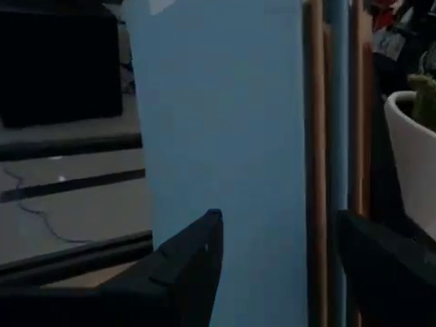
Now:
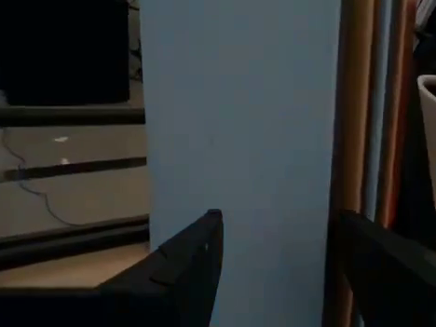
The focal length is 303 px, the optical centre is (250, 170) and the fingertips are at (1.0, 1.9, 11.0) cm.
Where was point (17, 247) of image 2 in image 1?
[24, 270]
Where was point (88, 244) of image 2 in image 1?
[93, 263]
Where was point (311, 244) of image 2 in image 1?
[293, 248]
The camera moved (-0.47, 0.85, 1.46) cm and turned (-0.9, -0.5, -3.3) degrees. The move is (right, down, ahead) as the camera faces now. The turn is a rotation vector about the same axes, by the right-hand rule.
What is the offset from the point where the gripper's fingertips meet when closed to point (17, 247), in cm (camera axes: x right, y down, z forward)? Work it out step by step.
In image 1: (24, 270)
Lens distortion: small
With the camera's turn undone = (24, 270) rotated by (0.9, 0.5, 3.3) degrees = (24, 251)
Parallax in x = 24 − 17 = 7 px, too small to triangulate
Estimated depth ≈ 25.1 cm
Right of the camera ≈ -19.7 cm
Down from the camera ≈ 6.4 cm
Offset = (right, down, depth) − fingertips = (-19.7, 6.4, 25.1) − (1.0, 1.9, 11.0) = (-20.7, 4.5, 14.1) cm
Would the fingertips close on that exact spot? no
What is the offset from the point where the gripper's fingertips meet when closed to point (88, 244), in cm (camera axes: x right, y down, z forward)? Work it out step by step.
In image 1: (93, 263)
Lens distortion: small
With the camera's turn undone = (93, 263) rotated by (0.9, 0.5, 3.3) degrees = (92, 248)
Parallax in x = 92 − 88 = 4 px, too small to triangulate
Estimated depth ≈ 27.5 cm
Right of the camera ≈ -14.9 cm
Down from the camera ≈ 6.8 cm
Offset = (right, down, depth) − fingertips = (-14.9, 6.8, 27.5) − (1.0, 1.9, 11.0) = (-15.9, 4.9, 16.5) cm
Would the fingertips close on that exact spot? no
